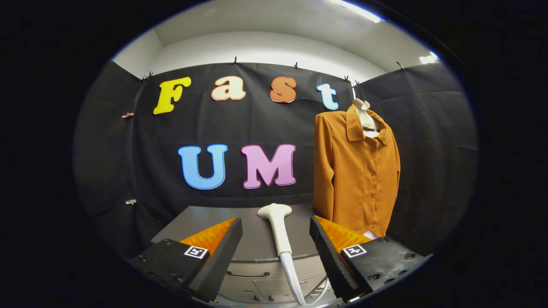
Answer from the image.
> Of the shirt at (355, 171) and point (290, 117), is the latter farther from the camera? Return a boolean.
True
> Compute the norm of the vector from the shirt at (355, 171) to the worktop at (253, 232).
38.2 centimeters.
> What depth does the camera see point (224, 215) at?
43.4 centimeters.
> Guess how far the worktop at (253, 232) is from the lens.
34.4 centimeters.
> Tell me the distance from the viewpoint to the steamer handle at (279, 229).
30.9 centimeters.
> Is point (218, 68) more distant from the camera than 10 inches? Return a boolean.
True
